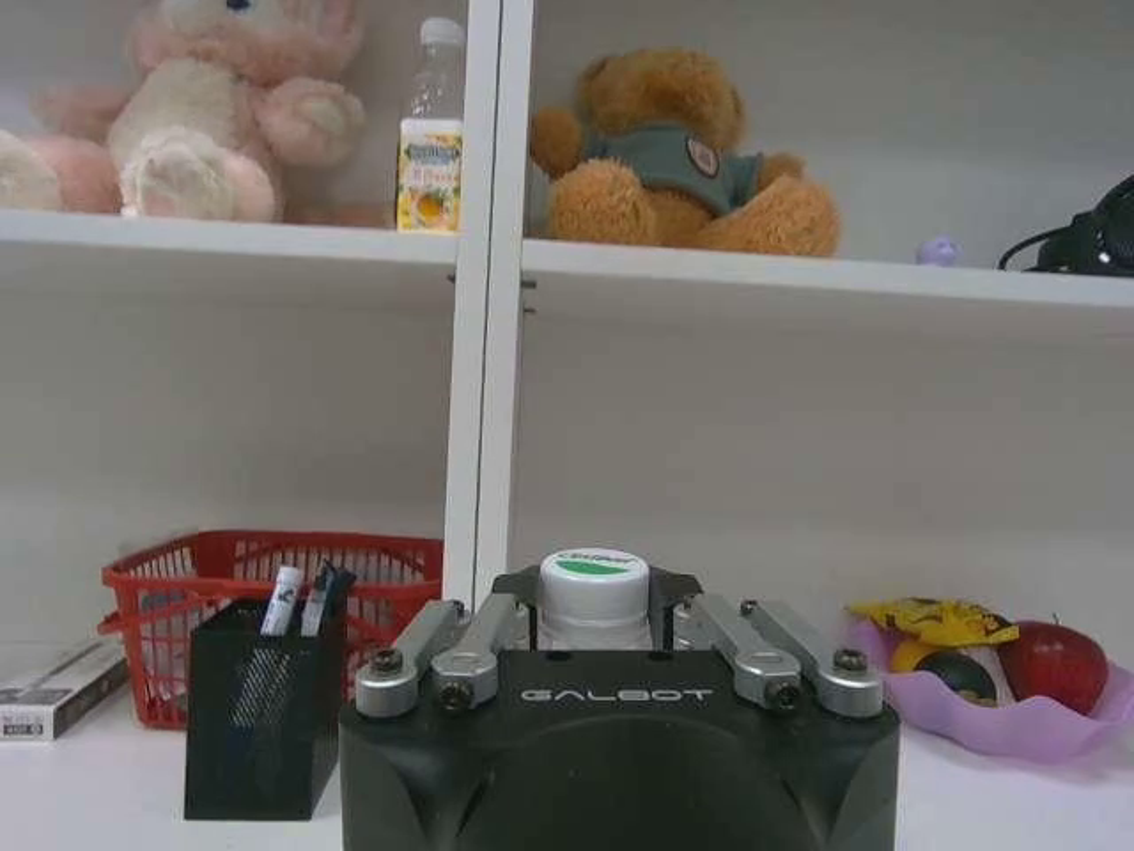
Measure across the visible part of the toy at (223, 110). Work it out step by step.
True span ≈ 24.8 cm
Edge pixels: (38, 110), (362, 110)
Apparent span = 362 - 38 = 324 px
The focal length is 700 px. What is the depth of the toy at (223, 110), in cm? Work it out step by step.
Distance = focal length * true span / apparent span = 700 * 24.8 / 324 = 53.6 cm
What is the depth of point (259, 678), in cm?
38.7
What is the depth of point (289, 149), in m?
0.511
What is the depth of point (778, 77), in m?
0.641
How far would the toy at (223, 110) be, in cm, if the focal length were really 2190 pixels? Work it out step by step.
Distance = focal length * true span / apparent span = 2190 * 24.8 / 324 = 167.6 cm
